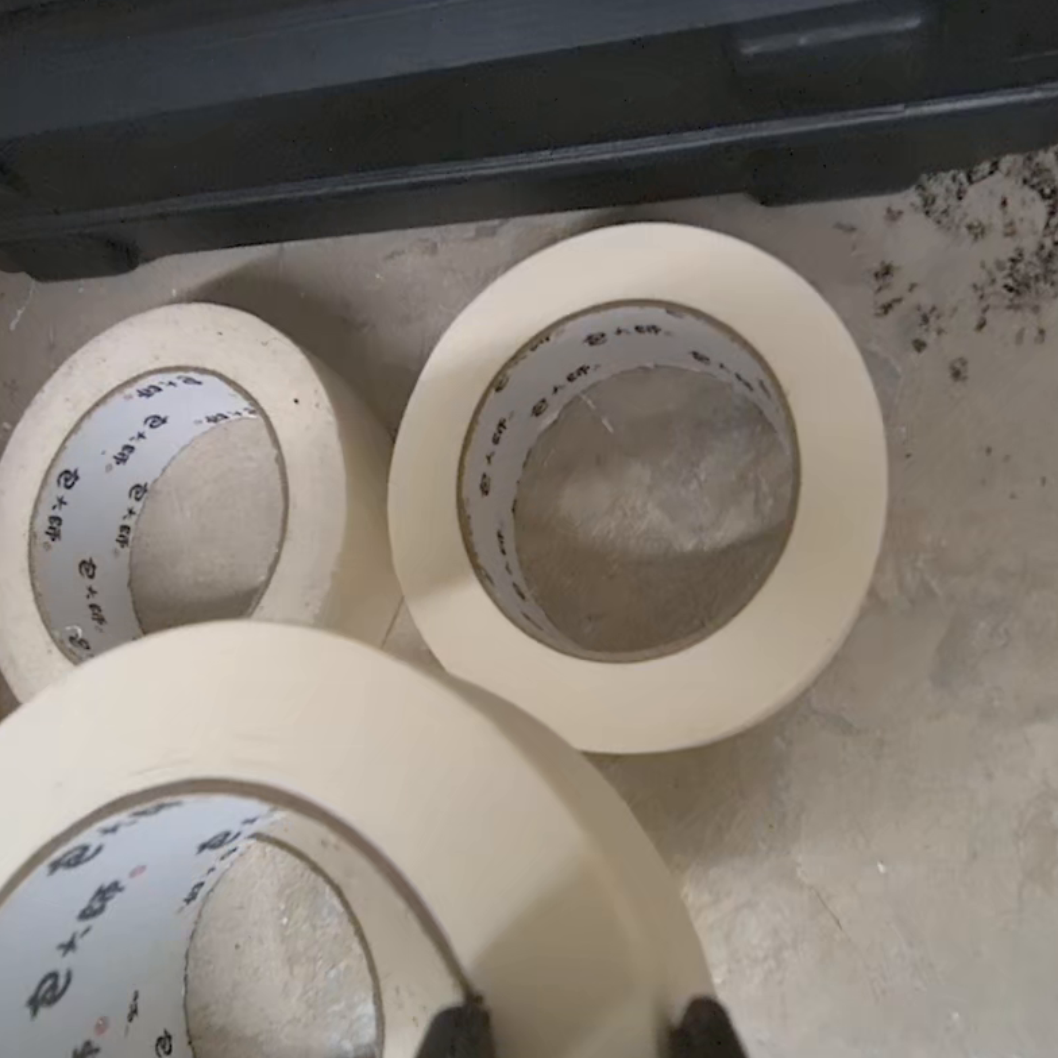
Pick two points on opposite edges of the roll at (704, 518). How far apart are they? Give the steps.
Actual size: about 11.6 cm
Edges: (430, 358), (859, 609)
Apparent size = sqrt((859 - 430)^2 + (609 - 358)^2) = 497 px
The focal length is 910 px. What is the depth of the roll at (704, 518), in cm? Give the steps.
Distance = focal length * actual size / apparent size = 910 * 11.6 / 497 = 21.2 cm
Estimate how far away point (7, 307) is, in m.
0.316
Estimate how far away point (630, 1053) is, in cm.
8.7
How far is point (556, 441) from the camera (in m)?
0.254
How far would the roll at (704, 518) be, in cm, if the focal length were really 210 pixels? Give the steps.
Distance = focal length * actual size / apparent size = 210 * 11.6 / 497 = 4.9 cm
